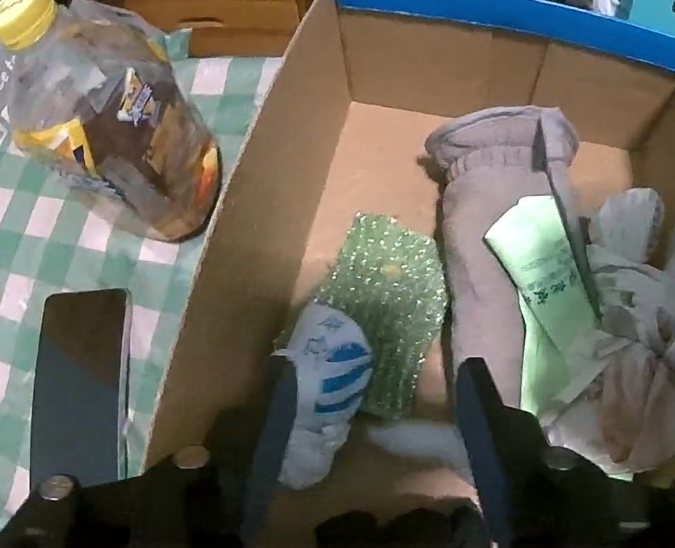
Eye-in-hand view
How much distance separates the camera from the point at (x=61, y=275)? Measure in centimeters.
31.1
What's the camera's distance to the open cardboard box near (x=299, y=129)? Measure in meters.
0.241
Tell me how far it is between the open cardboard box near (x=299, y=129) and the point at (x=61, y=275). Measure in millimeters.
215
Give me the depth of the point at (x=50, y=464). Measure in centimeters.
25.1
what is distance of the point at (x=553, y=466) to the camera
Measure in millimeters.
71
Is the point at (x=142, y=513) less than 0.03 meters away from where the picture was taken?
No.
